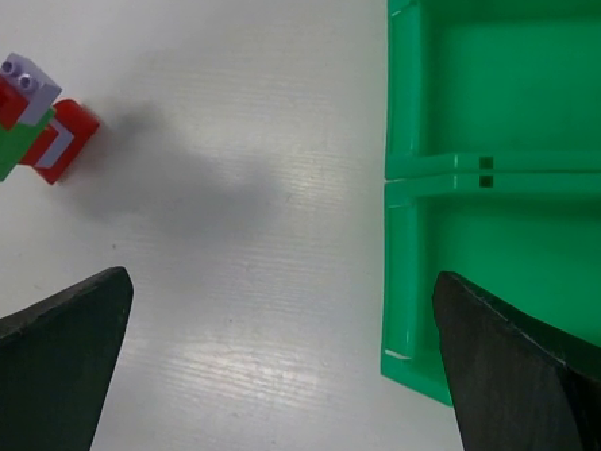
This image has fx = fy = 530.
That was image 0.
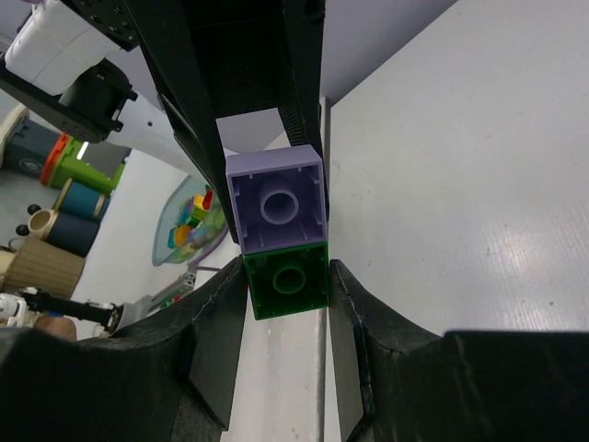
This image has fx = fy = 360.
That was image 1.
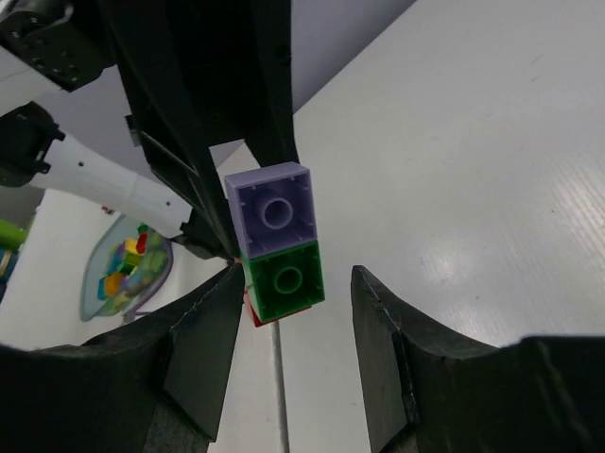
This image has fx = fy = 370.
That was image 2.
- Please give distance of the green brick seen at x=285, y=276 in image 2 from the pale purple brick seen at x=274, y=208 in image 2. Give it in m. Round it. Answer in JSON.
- {"answer_m": 0.03}
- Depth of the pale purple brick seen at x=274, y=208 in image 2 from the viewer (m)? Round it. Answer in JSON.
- {"answer_m": 0.15}
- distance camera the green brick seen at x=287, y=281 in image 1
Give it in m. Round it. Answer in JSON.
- {"answer_m": 0.14}
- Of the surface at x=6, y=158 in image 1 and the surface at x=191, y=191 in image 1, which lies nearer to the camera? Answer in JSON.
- {"answer": "surface at x=191, y=191 in image 1"}
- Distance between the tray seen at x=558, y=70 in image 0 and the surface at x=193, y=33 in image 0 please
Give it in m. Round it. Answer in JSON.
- {"answer_m": 0.25}
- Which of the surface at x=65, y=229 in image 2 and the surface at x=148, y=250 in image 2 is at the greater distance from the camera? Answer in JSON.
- {"answer": "surface at x=65, y=229 in image 2"}
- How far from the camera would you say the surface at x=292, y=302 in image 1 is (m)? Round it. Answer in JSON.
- {"answer_m": 0.14}
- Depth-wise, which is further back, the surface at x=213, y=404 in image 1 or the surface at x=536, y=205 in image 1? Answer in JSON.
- {"answer": "surface at x=536, y=205 in image 1"}
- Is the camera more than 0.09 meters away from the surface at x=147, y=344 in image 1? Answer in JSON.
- {"answer": false}
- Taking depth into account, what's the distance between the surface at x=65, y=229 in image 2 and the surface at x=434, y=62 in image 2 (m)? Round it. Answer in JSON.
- {"answer_m": 1.69}
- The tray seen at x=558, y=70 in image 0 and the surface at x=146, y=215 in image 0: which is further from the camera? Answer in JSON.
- {"answer": "surface at x=146, y=215 in image 0"}
